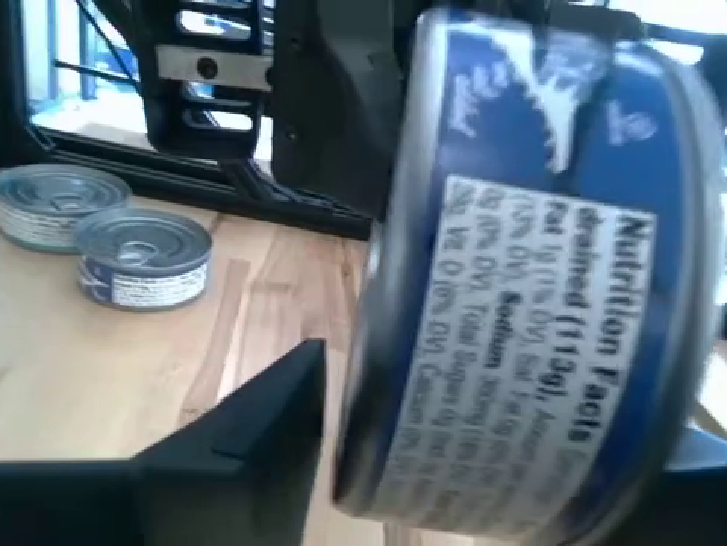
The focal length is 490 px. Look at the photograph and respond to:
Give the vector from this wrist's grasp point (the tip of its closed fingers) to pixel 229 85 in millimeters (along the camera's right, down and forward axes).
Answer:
(-54, -77, 44)

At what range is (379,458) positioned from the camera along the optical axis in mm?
65

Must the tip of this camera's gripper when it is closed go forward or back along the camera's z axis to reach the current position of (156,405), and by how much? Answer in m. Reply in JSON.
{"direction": "forward", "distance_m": 0.143}

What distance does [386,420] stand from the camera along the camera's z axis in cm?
6.2

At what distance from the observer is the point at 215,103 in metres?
0.16

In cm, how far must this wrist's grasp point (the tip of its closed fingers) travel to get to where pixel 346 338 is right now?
23.8

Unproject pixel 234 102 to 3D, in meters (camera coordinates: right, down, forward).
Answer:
(-0.042, -0.055, 0.160)

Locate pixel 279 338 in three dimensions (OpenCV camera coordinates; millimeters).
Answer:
(-55, 43, 325)

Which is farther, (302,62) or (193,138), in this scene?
(193,138)

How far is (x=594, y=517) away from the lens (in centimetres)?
6.3

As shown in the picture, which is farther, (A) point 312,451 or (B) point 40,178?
(B) point 40,178

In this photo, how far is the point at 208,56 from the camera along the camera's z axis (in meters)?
0.14

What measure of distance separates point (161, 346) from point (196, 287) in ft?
0.17

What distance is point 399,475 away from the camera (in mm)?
66

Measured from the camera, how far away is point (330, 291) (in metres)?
0.39

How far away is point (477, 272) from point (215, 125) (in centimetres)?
13.3

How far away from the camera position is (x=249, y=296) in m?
0.36

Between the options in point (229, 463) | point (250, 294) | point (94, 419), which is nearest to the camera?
point (229, 463)

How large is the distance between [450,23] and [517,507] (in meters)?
0.06

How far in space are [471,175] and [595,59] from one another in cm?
2.3

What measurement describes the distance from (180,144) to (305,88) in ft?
0.19

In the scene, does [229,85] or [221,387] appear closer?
[229,85]

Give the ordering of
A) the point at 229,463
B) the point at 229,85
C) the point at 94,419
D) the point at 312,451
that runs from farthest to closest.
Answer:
the point at 94,419 > the point at 229,85 > the point at 312,451 > the point at 229,463

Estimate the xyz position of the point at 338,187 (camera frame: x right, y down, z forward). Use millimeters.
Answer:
(-6, -20, 114)

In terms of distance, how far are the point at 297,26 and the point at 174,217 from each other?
0.869 feet

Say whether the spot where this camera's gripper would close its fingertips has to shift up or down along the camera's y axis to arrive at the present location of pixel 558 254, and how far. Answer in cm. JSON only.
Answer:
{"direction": "up", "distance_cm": 2.1}

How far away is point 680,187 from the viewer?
5.7 cm
